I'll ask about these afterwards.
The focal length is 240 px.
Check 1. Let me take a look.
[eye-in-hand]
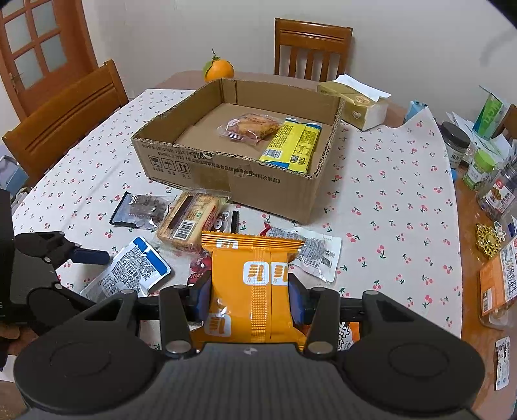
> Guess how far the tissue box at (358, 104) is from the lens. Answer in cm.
38.6 centimetres.
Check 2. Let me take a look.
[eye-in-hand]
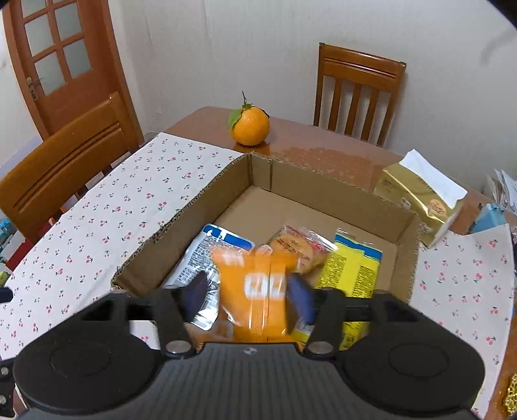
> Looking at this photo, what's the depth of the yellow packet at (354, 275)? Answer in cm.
24.4 centimetres.
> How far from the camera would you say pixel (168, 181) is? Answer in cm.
41.3 centimetres.
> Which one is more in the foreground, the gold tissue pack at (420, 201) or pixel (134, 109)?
The gold tissue pack at (420, 201).
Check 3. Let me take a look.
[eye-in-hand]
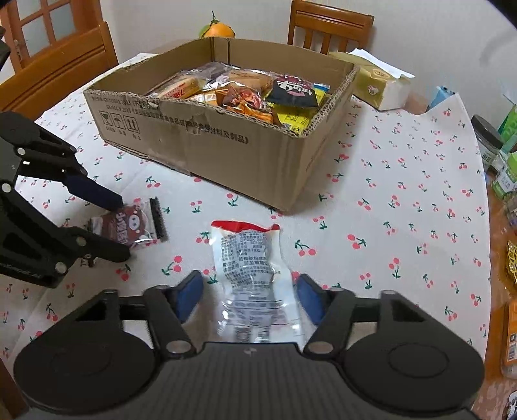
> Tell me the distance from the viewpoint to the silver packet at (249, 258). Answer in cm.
15.7 centimetres.
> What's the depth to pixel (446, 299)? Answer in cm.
15.1 centimetres.
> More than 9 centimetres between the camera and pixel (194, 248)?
Yes.
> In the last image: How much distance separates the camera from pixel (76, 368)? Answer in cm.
3.9 centimetres.
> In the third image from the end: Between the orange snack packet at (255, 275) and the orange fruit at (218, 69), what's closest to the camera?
The orange snack packet.
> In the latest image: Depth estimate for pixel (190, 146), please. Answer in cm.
18.4 centimetres.
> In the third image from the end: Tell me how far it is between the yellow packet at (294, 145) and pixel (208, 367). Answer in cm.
32.8 centimetres.
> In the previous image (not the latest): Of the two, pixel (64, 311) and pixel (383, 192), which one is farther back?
Pixel (383, 192).
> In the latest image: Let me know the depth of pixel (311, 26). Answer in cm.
81.6 centimetres.
